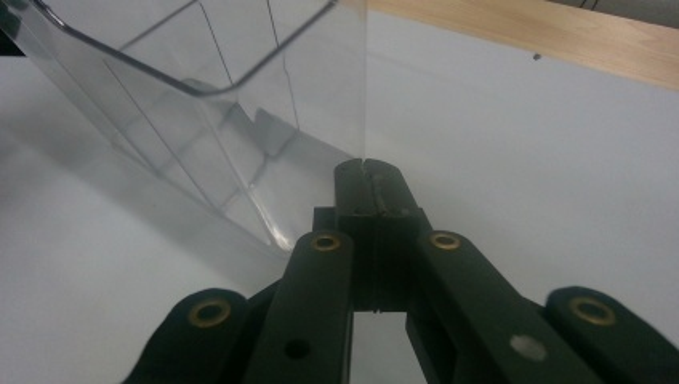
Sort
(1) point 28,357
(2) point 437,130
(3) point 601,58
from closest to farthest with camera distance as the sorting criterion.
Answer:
(1) point 28,357 < (2) point 437,130 < (3) point 601,58

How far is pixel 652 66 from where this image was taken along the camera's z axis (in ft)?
0.731

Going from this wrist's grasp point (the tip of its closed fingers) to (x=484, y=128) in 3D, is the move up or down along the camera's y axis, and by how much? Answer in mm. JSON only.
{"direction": "up", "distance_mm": 39}

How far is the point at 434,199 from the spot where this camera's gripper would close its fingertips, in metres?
0.054

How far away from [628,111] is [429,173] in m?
0.111

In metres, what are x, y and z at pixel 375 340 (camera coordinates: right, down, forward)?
(0.013, 0.053, 0.123)

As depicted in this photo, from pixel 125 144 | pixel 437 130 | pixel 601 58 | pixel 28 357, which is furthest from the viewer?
pixel 601 58

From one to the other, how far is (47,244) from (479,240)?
188mm

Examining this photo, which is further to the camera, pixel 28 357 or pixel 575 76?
pixel 575 76

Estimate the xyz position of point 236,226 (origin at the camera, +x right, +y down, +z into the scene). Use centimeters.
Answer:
(-4.5, 1.5, 15.2)

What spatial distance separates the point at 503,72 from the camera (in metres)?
0.198

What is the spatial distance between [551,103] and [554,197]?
0.200ft

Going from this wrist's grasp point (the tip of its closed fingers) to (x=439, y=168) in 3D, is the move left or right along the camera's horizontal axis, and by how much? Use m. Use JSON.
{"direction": "right", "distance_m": 0.038}

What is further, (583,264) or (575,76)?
(575,76)

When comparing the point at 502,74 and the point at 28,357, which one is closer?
the point at 28,357

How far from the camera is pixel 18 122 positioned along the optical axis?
199 millimetres

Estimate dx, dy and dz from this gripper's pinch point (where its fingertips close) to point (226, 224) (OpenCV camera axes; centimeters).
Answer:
(-5.8, 0.8, 4.1)

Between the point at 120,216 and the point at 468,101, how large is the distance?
18.3cm

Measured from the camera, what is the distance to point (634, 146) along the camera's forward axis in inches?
6.47

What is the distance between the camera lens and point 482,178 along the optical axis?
16.0cm

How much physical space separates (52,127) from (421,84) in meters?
0.211

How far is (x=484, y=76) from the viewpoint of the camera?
19.8 cm

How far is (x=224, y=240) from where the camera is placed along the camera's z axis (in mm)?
149

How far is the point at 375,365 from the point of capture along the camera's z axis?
0.119 metres

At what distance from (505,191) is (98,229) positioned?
0.184 meters

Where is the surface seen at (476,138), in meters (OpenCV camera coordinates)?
(0.068, -0.027, 0.173)

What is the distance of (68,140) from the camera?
18.9 centimetres
